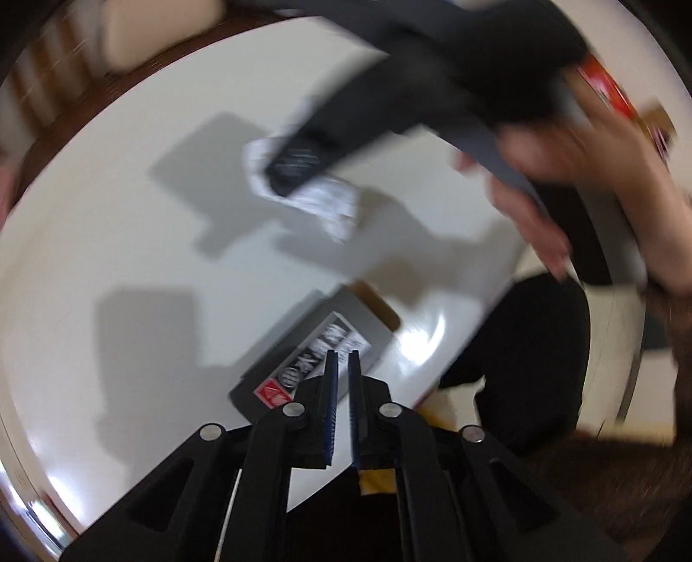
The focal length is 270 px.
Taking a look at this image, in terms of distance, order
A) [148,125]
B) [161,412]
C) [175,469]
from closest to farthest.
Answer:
1. [175,469]
2. [161,412]
3. [148,125]

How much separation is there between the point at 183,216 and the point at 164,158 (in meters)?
0.068

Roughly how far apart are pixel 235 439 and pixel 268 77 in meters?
0.296

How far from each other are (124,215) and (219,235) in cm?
9.0

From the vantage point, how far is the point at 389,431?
0.076 m

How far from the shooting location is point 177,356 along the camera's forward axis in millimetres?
141

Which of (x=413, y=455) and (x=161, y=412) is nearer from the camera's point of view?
(x=413, y=455)

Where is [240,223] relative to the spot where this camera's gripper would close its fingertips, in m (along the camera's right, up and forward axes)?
(-0.068, 0.079, 0.031)

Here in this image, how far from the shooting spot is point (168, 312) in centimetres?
14.3

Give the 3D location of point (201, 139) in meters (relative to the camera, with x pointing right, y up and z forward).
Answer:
(-0.116, 0.124, 0.170)

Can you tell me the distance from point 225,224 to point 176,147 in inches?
3.78

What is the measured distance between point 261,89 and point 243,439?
27.2cm

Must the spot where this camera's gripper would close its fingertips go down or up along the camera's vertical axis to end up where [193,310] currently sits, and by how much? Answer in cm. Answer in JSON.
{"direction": "up", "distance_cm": 2.3}

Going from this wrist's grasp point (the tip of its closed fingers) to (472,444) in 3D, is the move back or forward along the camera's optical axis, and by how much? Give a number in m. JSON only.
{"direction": "back", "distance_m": 0.068}

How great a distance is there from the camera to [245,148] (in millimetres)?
174

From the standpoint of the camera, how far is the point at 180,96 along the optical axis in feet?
0.576

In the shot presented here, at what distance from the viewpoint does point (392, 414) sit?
0.260ft

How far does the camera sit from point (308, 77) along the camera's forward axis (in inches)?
8.05

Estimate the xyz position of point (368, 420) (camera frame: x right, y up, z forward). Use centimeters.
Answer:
(0.8, -4.3, 8.1)

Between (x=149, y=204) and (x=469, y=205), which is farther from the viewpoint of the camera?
(x=469, y=205)

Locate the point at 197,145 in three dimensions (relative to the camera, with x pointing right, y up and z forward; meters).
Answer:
(-0.119, 0.118, 0.168)

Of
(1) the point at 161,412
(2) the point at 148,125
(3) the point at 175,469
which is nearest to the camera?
(3) the point at 175,469

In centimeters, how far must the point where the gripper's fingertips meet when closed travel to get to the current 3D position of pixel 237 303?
7.3

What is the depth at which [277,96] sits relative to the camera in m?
0.192

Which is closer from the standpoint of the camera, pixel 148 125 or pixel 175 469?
pixel 175 469

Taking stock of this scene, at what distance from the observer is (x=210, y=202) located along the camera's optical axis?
161mm

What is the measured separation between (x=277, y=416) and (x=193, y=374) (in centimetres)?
9.7
